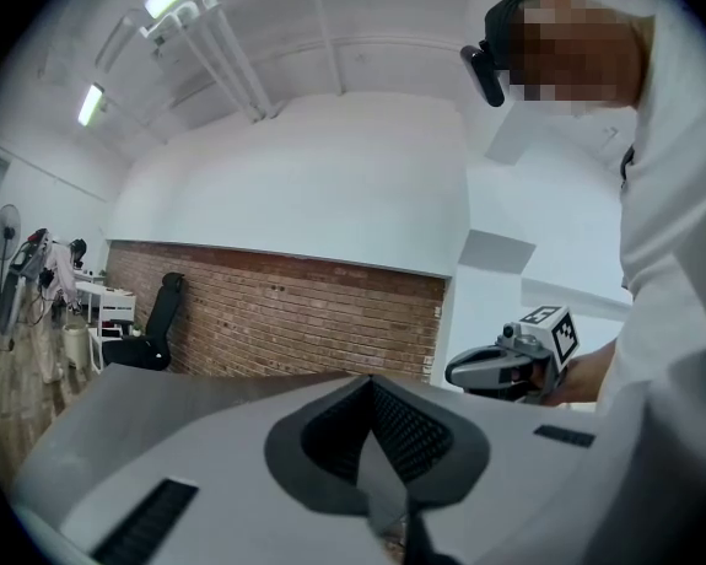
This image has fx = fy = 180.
In this image, the surface at (x=318, y=154) is behind the surface at (x=499, y=154) by roughly 0.45 meters.
Measured from the camera, the farther of the surface at (x=368, y=118) and the surface at (x=448, y=281) is the surface at (x=368, y=118).
The actual distance between the brick wall near (x=280, y=319) and the surface at (x=333, y=163) is close to 1.14 meters.
